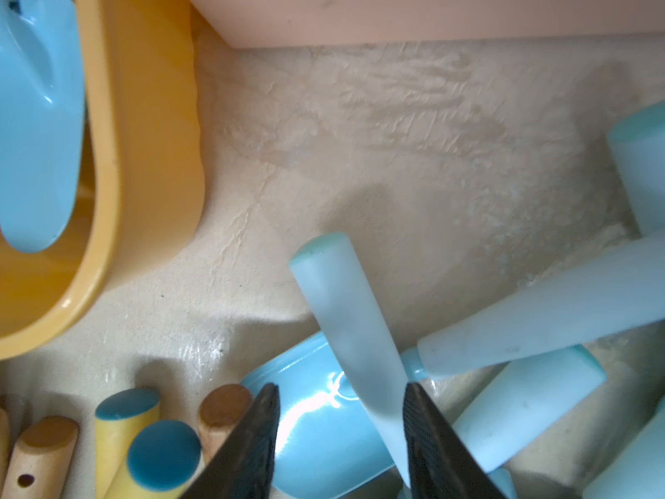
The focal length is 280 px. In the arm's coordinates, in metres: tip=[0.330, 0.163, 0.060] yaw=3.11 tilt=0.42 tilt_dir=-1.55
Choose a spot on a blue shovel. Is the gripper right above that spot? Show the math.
Blue shovel: pixel (348, 311)
Where the gripper would land: (343, 383)
Gap right in the image: about 0.001 m
Gap up in the image: about 0.027 m
Image right, in the arm's axes = (cos(yaw), sin(yaw)) = (cos(3.11), sin(3.11)) = (-1.000, 0.032)
Image up, in the arm's axes = (-sin(yaw), cos(yaw)) = (-0.032, -1.000)
Move = gap right * image right + gap up * image up = 0.001 * (-1.000, 0.032) + 0.027 * (-0.032, -1.000) = (-0.002, -0.027) m
Goal = tip + move = (0.330, 0.163) + (-0.002, -0.027) = (0.328, 0.136) m
Distance to move = sqrt((-0.002)^2 + (-0.027)^2) = 0.027 m
Lined up (within 0.02 m)? 0.027 >= 0.02, so no
